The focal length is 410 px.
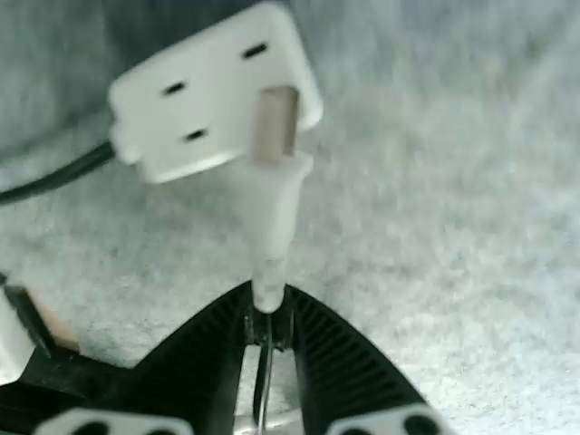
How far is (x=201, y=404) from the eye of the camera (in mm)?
82

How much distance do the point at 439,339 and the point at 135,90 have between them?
0.18m

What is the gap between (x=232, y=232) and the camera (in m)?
0.15

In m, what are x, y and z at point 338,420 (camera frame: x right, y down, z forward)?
(0.007, 0.039, 0.079)

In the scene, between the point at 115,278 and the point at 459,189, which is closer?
the point at 459,189

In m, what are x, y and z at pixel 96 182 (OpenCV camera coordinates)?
(-0.068, -0.012, 0.137)

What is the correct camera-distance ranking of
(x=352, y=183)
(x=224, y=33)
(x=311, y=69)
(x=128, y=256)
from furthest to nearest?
(x=128, y=256)
(x=352, y=183)
(x=311, y=69)
(x=224, y=33)

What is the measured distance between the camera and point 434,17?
0.345ft

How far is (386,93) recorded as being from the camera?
119mm

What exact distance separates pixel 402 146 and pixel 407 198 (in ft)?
0.07

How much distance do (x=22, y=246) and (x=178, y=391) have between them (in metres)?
0.11

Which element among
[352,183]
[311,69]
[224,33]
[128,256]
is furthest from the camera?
[128,256]

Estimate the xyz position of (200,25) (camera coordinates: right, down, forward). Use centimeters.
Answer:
(-2.5, -4.9, 10.5)

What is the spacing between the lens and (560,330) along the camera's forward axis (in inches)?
8.25

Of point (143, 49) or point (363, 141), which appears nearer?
point (143, 49)

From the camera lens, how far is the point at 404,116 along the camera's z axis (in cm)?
12.4

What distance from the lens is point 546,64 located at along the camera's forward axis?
0.11 m

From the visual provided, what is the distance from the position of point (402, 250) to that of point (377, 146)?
0.171 feet

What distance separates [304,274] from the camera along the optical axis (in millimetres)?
173

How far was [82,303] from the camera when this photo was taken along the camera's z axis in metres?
0.18

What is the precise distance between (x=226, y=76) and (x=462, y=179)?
0.09 metres

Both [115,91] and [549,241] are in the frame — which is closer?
[115,91]

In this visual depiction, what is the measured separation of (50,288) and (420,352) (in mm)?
180
